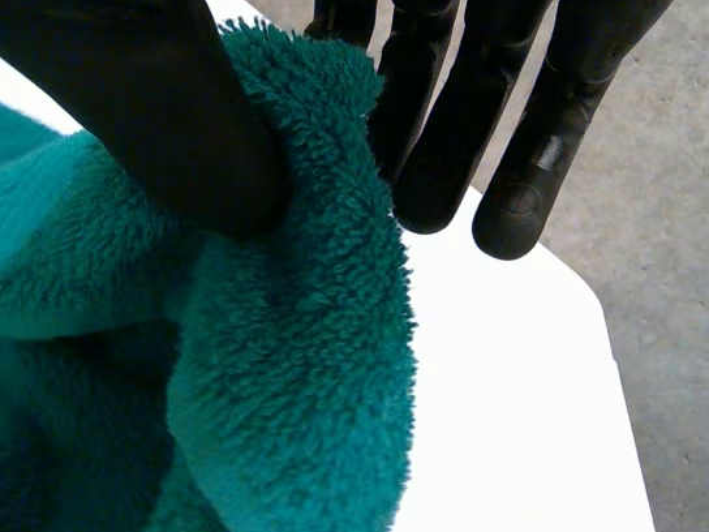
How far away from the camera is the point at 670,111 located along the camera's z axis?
61.5 centimetres

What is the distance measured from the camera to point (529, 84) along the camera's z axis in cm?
65.0

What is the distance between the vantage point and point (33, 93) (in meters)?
0.319

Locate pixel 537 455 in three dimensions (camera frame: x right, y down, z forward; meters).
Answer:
(0.131, 0.136, 0.373)

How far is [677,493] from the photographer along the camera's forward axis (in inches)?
33.62

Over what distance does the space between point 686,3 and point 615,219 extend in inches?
10.50

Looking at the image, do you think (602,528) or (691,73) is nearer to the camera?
(602,528)

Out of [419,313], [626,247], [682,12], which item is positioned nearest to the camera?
[419,313]

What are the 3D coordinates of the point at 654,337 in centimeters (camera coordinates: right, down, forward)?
(43.5, 10.3, 74.8)

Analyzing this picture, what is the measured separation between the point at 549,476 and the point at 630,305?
1.522 ft

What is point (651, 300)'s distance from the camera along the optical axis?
72.5 centimetres

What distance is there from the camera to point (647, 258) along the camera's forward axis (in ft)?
2.303

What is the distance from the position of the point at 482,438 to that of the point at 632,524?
14.4cm

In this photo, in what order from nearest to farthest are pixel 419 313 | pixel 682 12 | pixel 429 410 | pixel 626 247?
1. pixel 429 410
2. pixel 419 313
3. pixel 682 12
4. pixel 626 247

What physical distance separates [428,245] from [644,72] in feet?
1.194

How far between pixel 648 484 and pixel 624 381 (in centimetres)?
21.2

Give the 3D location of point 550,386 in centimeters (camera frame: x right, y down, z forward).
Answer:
(17.1, 10.5, 45.2)

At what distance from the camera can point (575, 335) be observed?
56.8 cm

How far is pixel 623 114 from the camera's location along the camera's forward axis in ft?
2.074

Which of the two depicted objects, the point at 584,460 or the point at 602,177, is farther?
the point at 602,177

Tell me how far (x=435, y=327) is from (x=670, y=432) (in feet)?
2.036

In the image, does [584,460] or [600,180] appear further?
[600,180]

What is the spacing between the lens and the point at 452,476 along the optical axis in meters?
0.311
